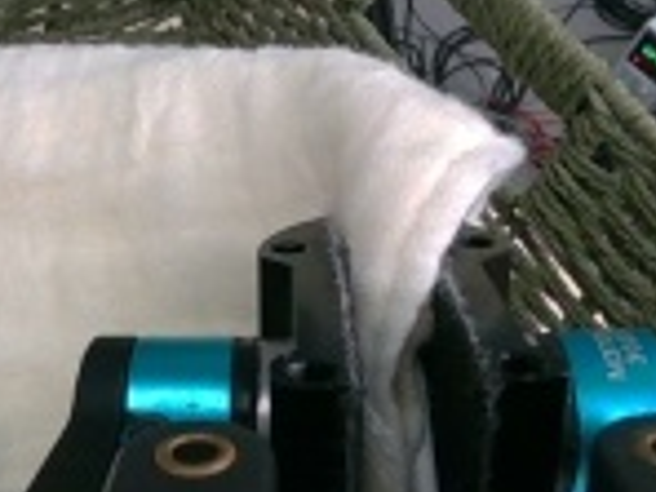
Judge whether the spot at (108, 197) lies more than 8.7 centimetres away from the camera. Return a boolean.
True
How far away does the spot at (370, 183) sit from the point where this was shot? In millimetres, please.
That's 109 millimetres.
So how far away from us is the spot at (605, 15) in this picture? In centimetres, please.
That's 173.0 centimetres.
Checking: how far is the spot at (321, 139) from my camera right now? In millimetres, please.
127 millimetres or so.
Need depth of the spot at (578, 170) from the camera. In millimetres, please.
Around 248 millimetres.
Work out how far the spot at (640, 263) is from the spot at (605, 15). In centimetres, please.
Somewhere around 159.7 centimetres.
